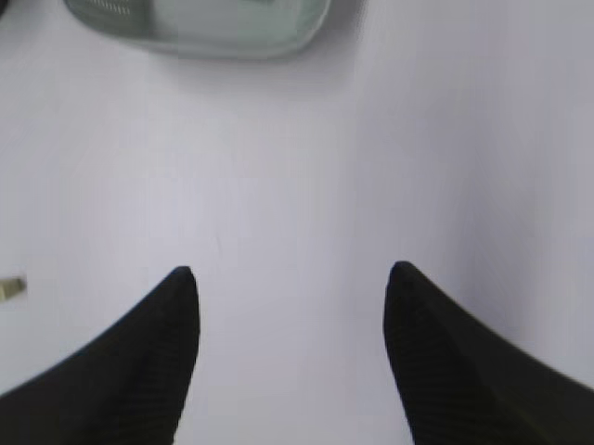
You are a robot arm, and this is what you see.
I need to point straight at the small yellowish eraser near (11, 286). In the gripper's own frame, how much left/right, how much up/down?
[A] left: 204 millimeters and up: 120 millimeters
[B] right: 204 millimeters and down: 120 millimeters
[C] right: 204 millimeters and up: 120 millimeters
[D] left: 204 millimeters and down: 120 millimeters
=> D
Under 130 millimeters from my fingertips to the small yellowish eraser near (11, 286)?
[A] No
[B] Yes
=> A
